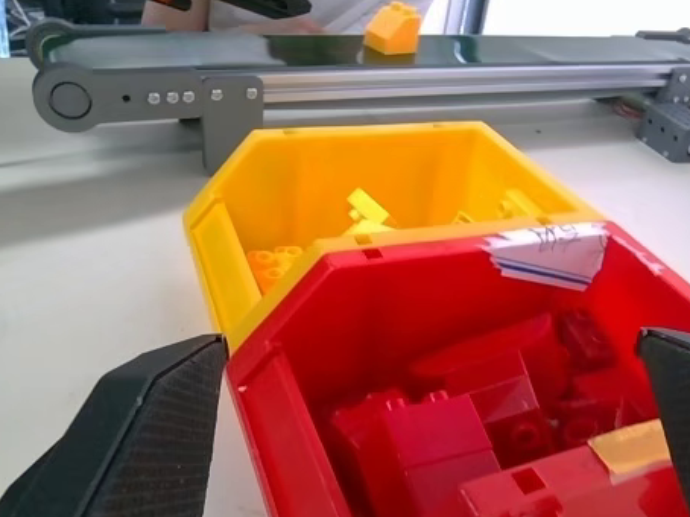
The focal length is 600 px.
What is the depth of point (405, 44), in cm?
48.8
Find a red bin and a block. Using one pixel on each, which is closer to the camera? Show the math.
Red bin: at (400, 425), depth: about 17.1 cm
Block: at (394, 26), depth: about 47.4 cm
Comparison: 17.1 < 47.4
Answer: red bin
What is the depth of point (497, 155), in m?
0.323
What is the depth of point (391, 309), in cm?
22.5
